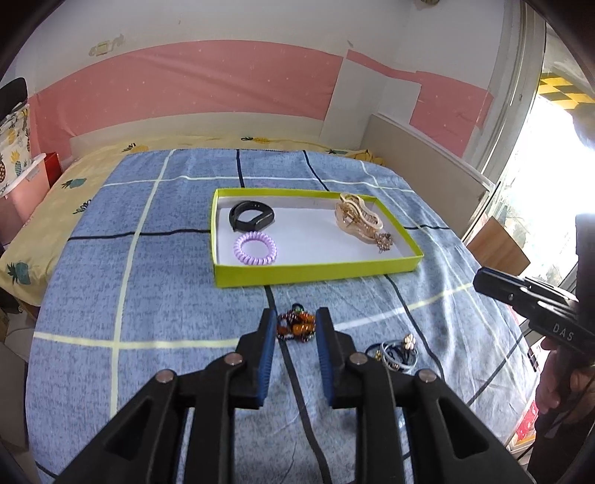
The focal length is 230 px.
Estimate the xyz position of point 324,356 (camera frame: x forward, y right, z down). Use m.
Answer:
(0.089, 0.012, 0.042)

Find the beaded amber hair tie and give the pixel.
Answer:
(296,325)

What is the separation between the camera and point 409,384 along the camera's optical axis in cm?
6.6

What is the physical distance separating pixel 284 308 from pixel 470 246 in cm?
102.6

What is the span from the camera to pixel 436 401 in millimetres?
51

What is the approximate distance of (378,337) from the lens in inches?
8.72

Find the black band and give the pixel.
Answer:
(253, 217)

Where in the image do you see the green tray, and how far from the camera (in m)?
(316, 270), 0.240 m

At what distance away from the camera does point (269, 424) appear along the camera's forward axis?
143 mm

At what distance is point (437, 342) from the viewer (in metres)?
0.23

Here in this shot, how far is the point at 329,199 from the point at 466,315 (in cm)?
29.3

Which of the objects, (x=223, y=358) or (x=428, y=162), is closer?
(x=223, y=358)

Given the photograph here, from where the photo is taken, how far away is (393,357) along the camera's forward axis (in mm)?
197

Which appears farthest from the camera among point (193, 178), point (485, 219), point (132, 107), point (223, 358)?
point (132, 107)

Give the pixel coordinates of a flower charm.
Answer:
(409, 341)

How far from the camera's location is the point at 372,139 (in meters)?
1.30

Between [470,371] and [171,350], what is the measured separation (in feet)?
1.12

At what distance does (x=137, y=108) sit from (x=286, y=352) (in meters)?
1.48

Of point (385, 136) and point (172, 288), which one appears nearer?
point (172, 288)

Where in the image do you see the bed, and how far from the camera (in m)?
[112,283], 0.193 m

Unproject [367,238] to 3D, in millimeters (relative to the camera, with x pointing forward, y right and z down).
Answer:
(324, 107, -26)

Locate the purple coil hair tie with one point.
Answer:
(255, 248)

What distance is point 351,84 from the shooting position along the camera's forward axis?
1106 mm
